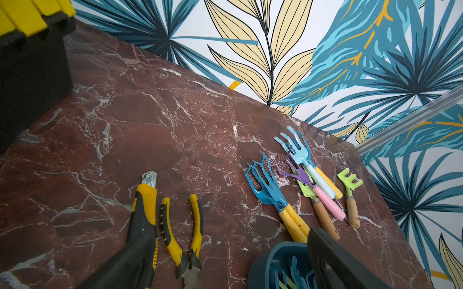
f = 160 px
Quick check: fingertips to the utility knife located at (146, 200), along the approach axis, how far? 10.7 cm from the fingertips.
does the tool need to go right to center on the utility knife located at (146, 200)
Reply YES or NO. NO
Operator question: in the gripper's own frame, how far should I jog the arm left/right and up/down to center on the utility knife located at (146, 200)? Shift 11.8 cm left and 8.1 cm down.
